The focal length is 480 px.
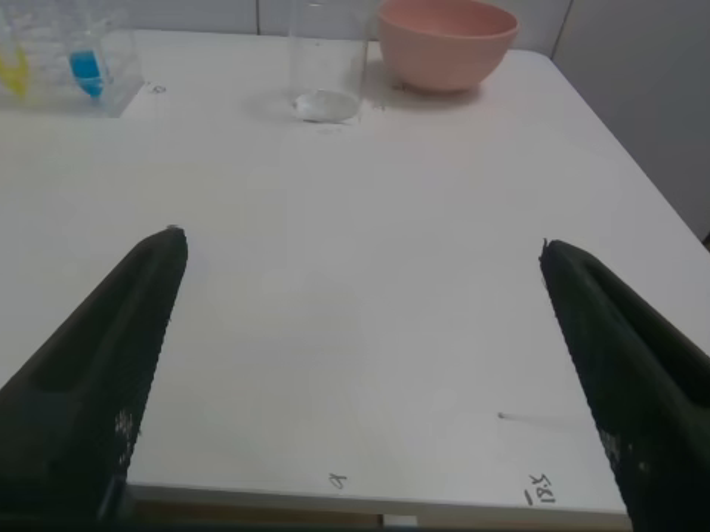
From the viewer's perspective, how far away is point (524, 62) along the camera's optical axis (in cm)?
62.6

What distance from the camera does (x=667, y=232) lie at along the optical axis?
0.377 meters

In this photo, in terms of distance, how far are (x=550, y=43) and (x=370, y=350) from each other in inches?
22.71

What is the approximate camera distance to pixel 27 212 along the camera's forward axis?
33.2cm

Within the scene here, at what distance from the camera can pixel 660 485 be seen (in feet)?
0.263

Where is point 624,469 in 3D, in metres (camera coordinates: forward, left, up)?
(0.090, -0.049, -0.037)

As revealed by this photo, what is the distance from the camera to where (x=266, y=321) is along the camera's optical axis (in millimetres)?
277

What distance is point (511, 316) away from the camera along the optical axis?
297mm

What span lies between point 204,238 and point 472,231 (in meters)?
0.192

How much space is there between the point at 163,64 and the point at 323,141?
25.5cm

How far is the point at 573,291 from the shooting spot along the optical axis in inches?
4.25

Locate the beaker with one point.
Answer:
(327, 55)

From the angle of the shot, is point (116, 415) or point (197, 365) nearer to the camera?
point (116, 415)

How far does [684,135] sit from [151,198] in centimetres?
77.6

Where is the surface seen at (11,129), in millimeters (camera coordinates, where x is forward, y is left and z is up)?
(416, 314, 125)

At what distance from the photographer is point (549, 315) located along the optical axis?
301 mm

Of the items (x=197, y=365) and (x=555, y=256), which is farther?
(x=197, y=365)

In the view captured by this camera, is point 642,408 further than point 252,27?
No
